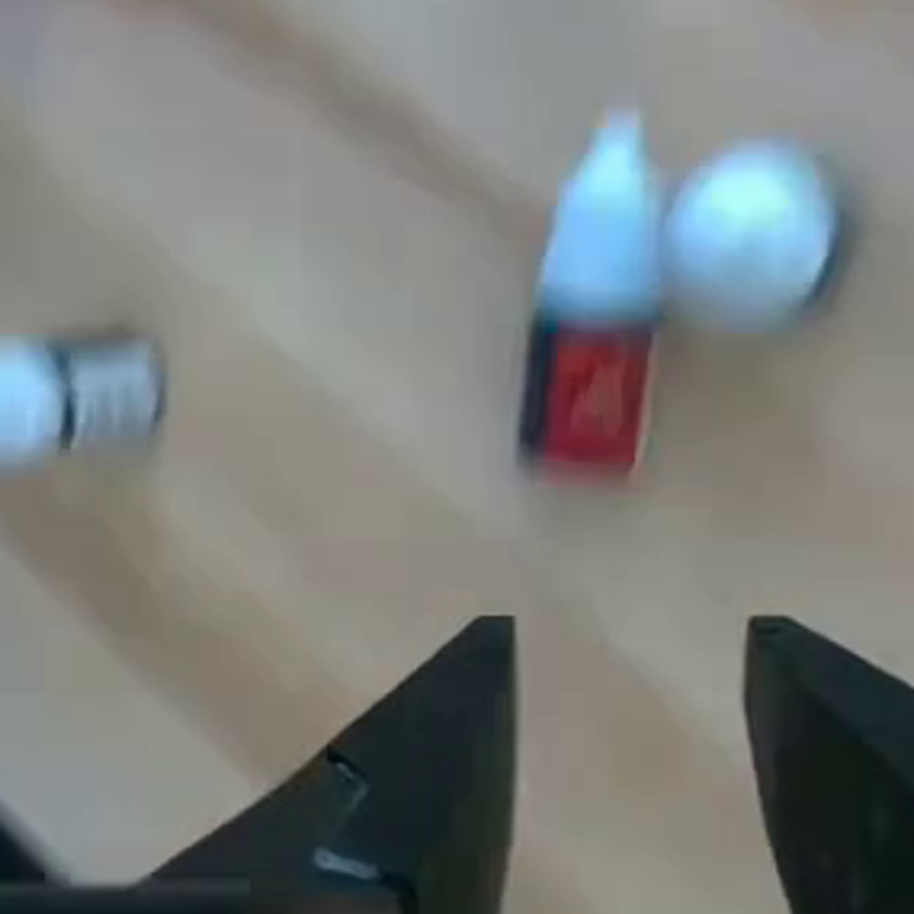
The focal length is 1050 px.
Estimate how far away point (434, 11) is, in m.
0.158
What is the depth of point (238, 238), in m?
0.180
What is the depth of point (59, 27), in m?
0.184
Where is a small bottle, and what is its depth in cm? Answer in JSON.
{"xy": [598, 280], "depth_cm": 14.2}
